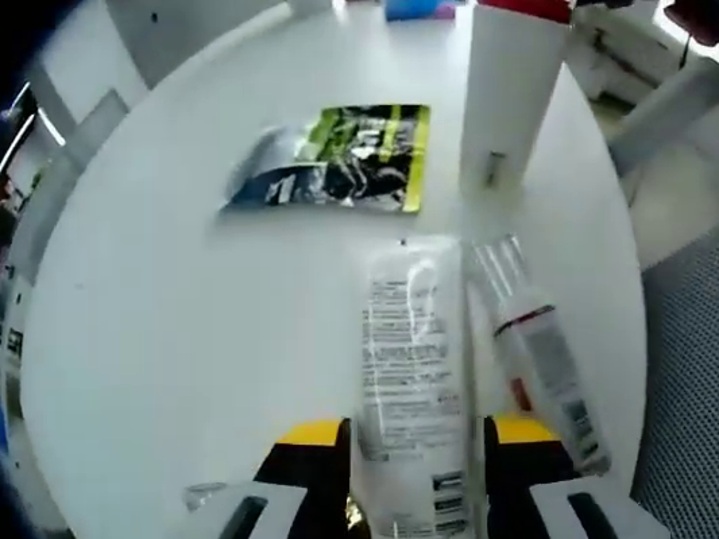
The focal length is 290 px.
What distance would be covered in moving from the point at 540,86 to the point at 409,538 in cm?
19.0

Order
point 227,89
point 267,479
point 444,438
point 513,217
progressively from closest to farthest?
1. point 267,479
2. point 444,438
3. point 513,217
4. point 227,89

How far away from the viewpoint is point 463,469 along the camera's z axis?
83 mm

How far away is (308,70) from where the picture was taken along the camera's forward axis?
0.302m

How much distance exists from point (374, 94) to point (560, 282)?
229 mm

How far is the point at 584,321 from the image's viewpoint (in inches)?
4.60

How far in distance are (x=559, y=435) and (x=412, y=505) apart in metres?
0.064

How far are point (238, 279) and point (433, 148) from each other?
0.160m

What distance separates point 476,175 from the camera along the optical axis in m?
0.144

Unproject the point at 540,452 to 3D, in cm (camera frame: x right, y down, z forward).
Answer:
(5.4, 5.7, 6.2)

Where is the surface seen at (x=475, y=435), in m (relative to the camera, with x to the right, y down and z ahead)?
(0.051, 0.076, 0.106)

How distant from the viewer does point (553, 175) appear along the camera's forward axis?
0.162 m

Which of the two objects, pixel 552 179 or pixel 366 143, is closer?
pixel 552 179

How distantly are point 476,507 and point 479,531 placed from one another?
0.015 m

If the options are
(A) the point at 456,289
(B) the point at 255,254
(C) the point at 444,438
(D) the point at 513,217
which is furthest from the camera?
(B) the point at 255,254

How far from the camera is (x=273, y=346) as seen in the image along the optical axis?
0.486 ft

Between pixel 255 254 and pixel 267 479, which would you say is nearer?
pixel 267 479

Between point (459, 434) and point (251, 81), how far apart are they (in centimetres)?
46.2

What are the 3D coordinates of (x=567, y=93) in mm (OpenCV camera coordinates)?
(215, -207, 209)

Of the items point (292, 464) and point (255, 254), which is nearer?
point (292, 464)

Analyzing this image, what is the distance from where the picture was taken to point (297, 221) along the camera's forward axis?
0.596 ft

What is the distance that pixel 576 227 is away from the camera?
0.141 metres

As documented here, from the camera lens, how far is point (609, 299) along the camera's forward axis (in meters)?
0.118
